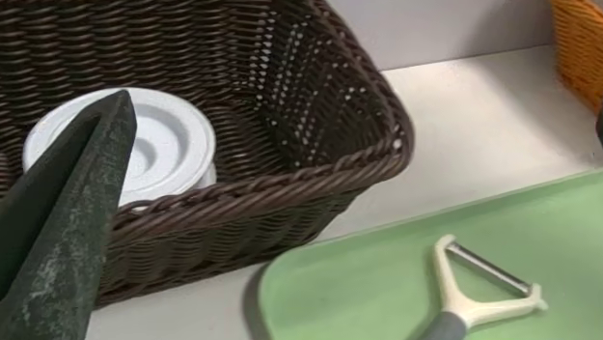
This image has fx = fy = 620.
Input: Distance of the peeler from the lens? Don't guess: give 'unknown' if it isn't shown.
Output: 36.1 cm
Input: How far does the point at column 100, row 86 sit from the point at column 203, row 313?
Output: 16.3 cm
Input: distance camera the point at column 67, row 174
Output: 9.4 cm
